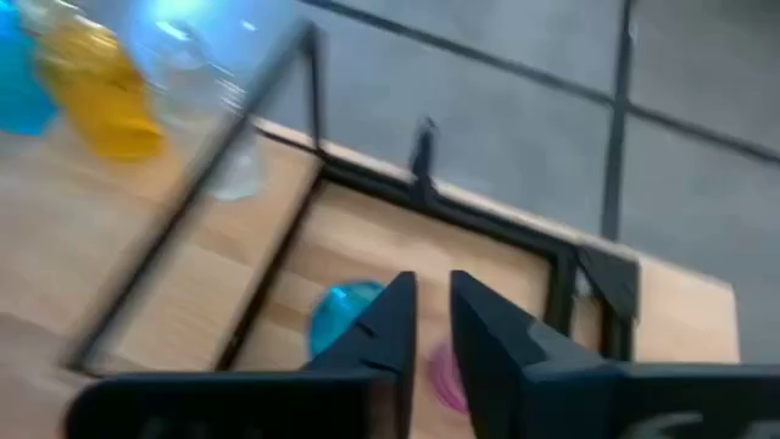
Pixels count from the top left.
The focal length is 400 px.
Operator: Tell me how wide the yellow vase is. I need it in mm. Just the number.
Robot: 57
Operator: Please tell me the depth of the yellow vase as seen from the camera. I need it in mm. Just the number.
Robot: 252
